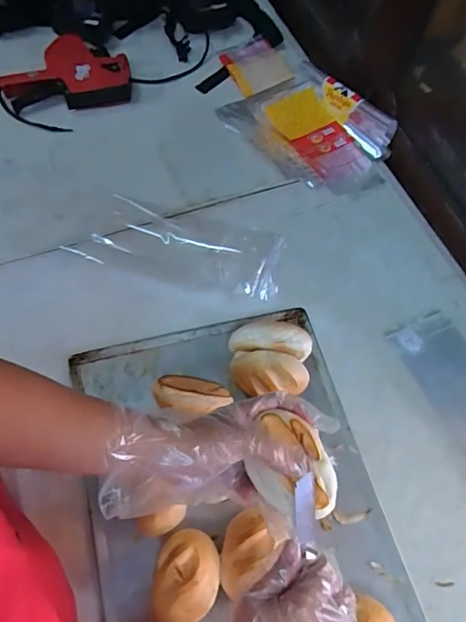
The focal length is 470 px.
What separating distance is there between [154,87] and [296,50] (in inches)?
10.75

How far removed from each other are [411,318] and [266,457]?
0.38 metres

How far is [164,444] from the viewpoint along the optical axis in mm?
351

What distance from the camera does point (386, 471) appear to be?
1.864 ft

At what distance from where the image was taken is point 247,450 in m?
0.37

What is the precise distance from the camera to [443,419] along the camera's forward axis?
0.60 metres

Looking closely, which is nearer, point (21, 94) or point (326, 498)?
point (326, 498)

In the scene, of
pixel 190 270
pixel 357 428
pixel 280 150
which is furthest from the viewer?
pixel 280 150

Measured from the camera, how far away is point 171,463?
1.165 ft

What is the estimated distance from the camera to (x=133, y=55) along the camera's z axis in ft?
2.92

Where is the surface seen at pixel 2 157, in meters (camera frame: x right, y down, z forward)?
(-0.366, -0.244, 0.736)

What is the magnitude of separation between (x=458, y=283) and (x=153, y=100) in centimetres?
59.4

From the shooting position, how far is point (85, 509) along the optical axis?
0.51m

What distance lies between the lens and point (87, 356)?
593mm

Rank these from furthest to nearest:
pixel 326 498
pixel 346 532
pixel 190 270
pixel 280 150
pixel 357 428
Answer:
1. pixel 280 150
2. pixel 190 270
3. pixel 357 428
4. pixel 346 532
5. pixel 326 498

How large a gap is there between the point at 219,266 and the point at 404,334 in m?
0.27

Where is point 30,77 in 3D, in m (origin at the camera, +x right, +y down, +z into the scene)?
(-0.341, -0.393, 0.783)

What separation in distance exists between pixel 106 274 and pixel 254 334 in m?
0.23

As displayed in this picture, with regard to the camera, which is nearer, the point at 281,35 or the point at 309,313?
the point at 309,313

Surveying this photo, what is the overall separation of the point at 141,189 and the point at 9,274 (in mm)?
230

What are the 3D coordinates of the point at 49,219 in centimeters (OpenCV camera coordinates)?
(-27.3, -13.6, 68.6)

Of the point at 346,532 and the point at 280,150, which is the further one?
the point at 280,150

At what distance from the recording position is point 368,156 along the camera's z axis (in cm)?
79.1
